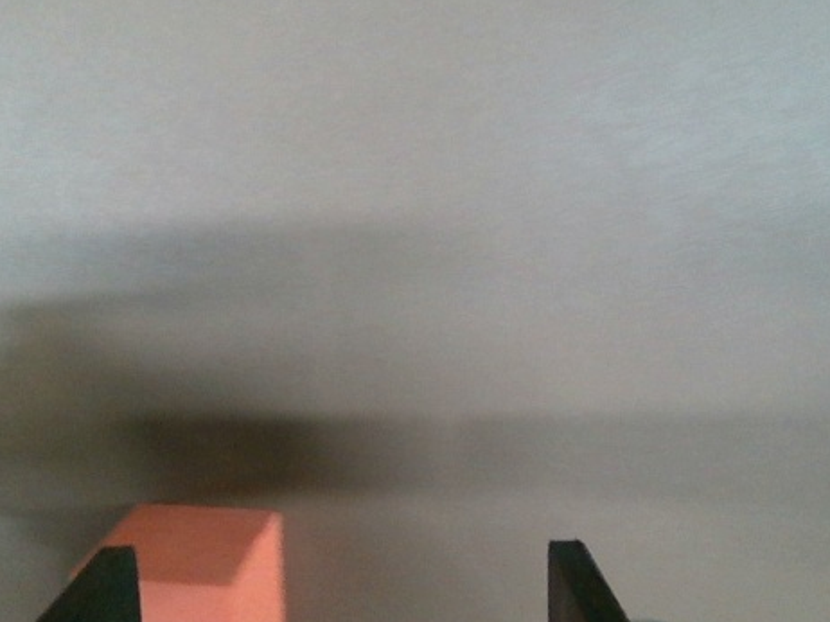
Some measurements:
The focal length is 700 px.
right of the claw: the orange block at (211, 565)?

No.

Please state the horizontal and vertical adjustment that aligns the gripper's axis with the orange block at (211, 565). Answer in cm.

left: 5.4, down: 4.7

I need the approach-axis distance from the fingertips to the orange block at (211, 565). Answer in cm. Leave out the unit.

8.3

